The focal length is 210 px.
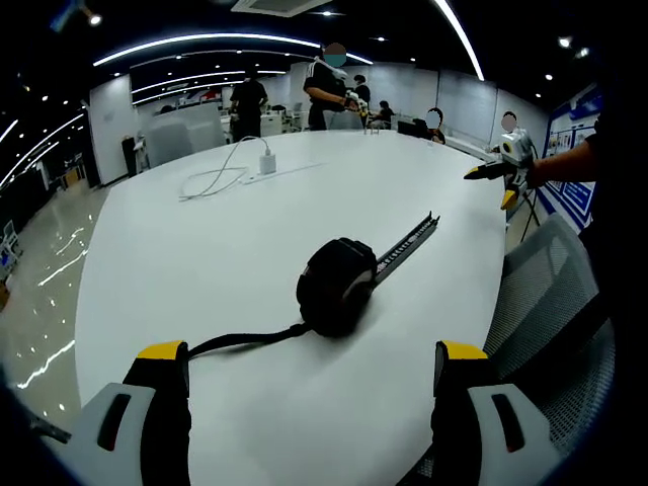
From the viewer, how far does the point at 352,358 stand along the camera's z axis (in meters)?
0.188

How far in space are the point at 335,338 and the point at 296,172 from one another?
1.660ft

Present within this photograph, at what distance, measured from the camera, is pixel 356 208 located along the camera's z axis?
1.424ft

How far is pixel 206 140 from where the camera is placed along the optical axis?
93.3 cm

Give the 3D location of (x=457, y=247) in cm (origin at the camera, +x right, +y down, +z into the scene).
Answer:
(26.1, 0.1, 34.3)

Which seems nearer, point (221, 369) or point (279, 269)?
point (221, 369)

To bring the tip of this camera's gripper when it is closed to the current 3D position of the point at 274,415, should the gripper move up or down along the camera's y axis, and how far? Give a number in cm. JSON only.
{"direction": "down", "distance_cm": 8.6}

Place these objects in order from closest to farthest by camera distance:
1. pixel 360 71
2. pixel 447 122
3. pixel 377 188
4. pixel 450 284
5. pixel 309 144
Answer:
pixel 450 284
pixel 377 188
pixel 309 144
pixel 447 122
pixel 360 71

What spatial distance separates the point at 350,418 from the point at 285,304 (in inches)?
5.75

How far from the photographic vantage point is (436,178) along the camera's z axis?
0.657 metres

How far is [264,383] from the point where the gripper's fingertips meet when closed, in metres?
0.097

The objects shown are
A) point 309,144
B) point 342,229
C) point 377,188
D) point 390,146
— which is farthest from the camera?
point 390,146

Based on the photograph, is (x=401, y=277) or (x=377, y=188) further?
(x=377, y=188)

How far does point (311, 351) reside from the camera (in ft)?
0.635

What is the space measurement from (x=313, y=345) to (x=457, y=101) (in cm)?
570.7

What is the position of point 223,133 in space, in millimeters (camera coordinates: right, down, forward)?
(-532, -634, 988)

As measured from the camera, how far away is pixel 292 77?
520.2cm

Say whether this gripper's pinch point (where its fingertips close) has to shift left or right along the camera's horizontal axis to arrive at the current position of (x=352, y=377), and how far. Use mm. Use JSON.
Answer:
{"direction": "right", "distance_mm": 29}

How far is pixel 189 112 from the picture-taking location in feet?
2.684

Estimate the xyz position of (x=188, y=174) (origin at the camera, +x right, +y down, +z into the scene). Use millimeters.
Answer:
(-447, -249, 609)

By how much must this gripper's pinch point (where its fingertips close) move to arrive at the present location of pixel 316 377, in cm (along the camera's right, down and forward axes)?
(-0.6, 6.2, 5.7)

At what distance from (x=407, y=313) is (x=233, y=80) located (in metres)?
7.301

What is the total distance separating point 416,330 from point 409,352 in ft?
0.105

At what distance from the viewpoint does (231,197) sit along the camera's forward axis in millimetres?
458

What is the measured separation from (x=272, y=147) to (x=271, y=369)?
0.920 metres

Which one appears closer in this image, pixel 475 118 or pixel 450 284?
pixel 450 284

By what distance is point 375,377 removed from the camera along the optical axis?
17.2 cm
